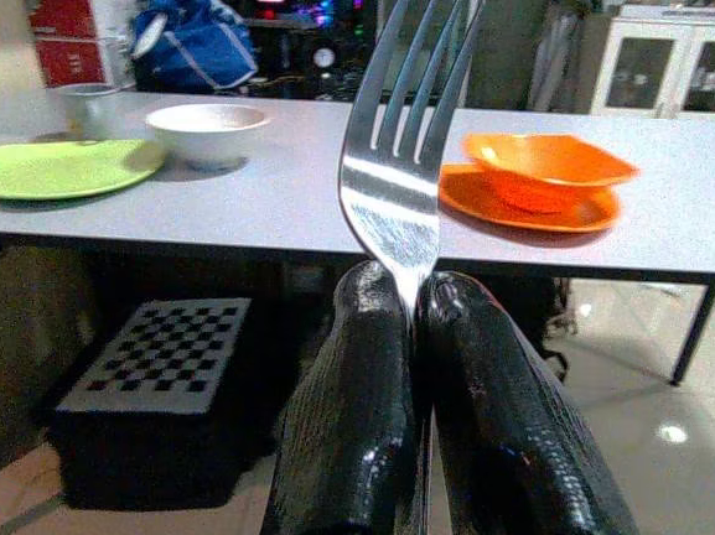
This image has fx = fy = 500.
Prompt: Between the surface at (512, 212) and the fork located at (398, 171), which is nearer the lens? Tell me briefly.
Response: The fork located at (398, 171), by the look of it.

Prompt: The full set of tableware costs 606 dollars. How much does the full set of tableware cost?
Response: 606 dollars

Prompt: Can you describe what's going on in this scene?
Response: A gripper with two black fingers holds a metal fork upright in front of a light-coloured table. On the table are a green plate, a white bowl, and an orange bowl on an orange plate. A black-and-white checkered board lies on something dark below the table, and the background is cluttered.

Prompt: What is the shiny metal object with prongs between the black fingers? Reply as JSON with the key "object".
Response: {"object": "fork"}

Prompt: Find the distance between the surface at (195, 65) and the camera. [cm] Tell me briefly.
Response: 111.0 cm or so.

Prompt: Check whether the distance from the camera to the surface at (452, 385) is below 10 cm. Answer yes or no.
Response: yes

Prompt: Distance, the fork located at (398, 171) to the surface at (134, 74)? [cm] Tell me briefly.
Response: Straight line: 120.6 cm.

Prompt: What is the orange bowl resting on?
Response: An orange plate

